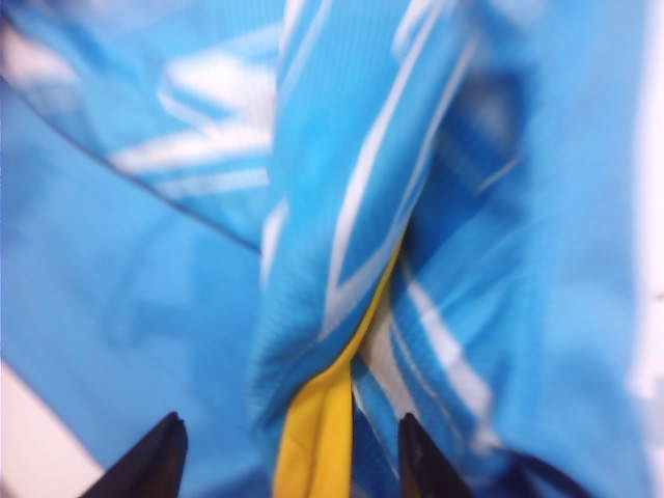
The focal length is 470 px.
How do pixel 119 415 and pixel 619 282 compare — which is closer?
pixel 619 282

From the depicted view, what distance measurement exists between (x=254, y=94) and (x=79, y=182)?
9.5 centimetres

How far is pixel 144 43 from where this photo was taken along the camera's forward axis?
8.02 inches

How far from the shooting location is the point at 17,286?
0.225 meters

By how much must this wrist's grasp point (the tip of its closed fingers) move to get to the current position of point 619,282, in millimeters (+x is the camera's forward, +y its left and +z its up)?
(41, -90, 27)

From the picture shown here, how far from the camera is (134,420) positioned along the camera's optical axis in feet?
0.653

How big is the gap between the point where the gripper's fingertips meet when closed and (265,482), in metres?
0.094

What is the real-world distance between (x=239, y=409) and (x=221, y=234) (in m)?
0.067

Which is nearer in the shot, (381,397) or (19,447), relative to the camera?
(381,397)

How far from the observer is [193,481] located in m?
0.185

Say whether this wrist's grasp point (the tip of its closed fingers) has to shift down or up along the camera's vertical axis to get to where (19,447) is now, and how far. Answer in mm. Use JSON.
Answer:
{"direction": "down", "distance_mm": 58}

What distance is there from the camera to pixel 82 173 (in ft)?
0.702

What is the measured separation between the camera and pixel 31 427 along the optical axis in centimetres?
22.0

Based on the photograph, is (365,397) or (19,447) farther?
(19,447)

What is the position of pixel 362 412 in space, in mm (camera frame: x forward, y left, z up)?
(162, -8, -56)

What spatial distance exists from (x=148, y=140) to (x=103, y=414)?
12.0 centimetres

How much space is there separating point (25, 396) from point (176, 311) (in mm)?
97

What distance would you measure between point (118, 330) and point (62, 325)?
0.033 metres

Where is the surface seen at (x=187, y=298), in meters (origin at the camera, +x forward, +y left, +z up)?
(0.192, 0.061, -0.021)

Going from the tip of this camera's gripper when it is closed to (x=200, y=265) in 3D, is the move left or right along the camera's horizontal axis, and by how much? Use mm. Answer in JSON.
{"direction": "left", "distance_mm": 46}

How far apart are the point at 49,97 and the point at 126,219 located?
0.076 m

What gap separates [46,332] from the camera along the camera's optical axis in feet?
0.717

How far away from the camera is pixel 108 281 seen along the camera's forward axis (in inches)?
8.16

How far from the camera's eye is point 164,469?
0.096 metres

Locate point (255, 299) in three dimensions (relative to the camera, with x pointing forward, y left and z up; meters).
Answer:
(0.180, 0.031, -0.020)
